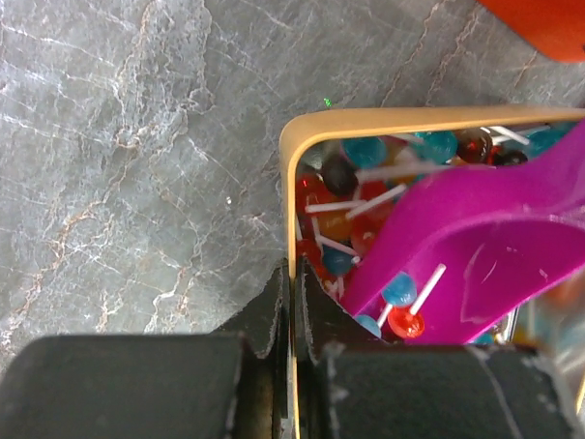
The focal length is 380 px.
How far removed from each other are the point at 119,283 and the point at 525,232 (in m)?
0.176

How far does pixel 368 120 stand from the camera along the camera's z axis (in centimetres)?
12.5

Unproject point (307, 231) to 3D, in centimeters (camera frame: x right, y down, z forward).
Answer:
(0.7, 0.5, 16.3)

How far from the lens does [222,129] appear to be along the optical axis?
0.165 metres

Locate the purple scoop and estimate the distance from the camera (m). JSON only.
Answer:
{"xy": [486, 239], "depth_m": 0.144}

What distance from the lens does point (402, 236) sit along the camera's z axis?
0.116 meters

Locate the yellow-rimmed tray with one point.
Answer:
(419,114)

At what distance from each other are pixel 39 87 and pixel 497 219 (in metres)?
0.177

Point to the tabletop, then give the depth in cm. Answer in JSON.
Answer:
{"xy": [129, 132], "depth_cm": 16.4}

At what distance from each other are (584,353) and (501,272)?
53 millimetres

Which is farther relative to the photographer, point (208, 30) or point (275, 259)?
point (275, 259)

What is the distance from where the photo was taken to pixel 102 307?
188mm

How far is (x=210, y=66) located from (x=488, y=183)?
11.6cm

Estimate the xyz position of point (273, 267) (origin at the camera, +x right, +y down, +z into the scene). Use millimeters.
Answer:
(-9, 23, 186)

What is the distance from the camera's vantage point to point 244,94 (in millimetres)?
161

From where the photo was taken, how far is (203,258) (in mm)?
183

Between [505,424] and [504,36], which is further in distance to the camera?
[504,36]

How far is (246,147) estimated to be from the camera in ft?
0.551

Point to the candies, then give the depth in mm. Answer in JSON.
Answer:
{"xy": [356, 194], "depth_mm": 156}

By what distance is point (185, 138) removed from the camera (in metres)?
0.166
